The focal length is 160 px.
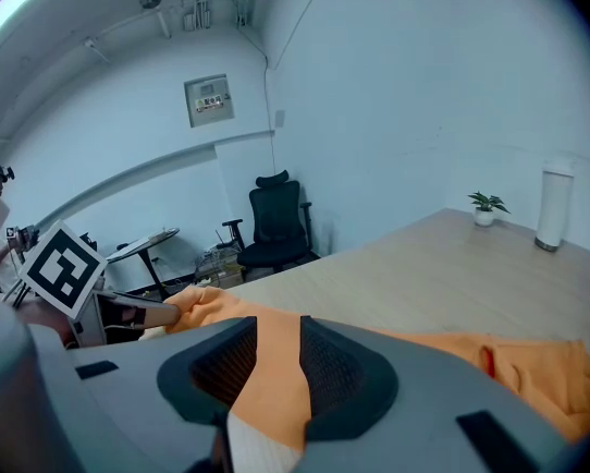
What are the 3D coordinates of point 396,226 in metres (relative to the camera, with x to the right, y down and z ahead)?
(0.499, -0.050, 0.753)

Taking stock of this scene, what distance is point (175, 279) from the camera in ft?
5.47

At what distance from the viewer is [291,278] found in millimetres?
293

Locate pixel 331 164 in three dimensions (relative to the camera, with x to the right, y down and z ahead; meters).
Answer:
(0.258, -0.499, 1.088)

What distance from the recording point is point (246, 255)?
1148mm

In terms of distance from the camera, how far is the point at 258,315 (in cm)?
20.9

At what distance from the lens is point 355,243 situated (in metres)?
1.11

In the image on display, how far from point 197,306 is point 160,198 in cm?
182.2

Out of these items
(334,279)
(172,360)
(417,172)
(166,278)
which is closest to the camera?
(172,360)

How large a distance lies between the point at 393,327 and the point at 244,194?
1740 mm

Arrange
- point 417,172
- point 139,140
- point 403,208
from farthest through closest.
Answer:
point 139,140 > point 403,208 > point 417,172

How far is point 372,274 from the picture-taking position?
262 mm

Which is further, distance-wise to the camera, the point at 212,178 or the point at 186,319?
the point at 212,178

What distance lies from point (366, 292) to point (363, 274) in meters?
0.05

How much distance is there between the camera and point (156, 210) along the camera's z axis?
141.7 centimetres

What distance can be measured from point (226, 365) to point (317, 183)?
4.558 ft

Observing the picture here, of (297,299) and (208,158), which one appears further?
(208,158)

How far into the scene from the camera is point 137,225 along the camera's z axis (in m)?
1.36

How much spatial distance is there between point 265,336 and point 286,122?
181.1cm

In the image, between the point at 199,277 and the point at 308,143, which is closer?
the point at 308,143

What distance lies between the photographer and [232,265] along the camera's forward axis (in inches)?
65.08

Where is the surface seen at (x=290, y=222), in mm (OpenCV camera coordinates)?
(-43, -124, 1496)

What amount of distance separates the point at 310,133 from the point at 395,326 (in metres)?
1.36
